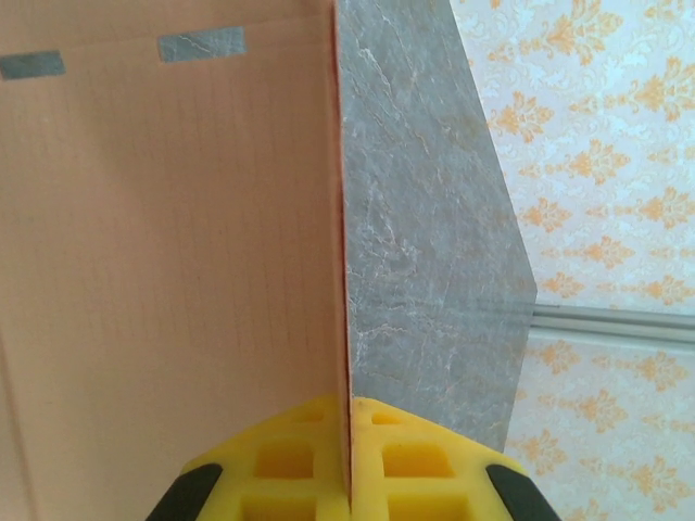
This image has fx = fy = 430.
Seen from the camera, the paper box at x=164, y=272 lies at a depth of 162mm.
Seen from the camera, point x=542, y=38 lies at a depth of 373mm.
Seen from the camera, point x=509, y=405 lies at a depth of 539mm.
Seen from the camera, point x=620, y=379 lies at a depth of 570mm.
Seen from the camera, point x=667, y=219 lies at a depth of 465mm.
Seen from the camera, point x=669, y=162 lies at a depth of 415mm.
Checking point x=449, y=317 against point x=374, y=315, the one with less depth is point x=374, y=315.
